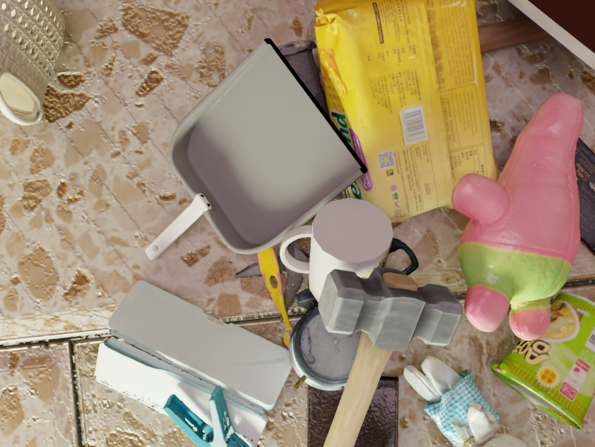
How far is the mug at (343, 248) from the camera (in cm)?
55.7
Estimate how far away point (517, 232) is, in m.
0.491
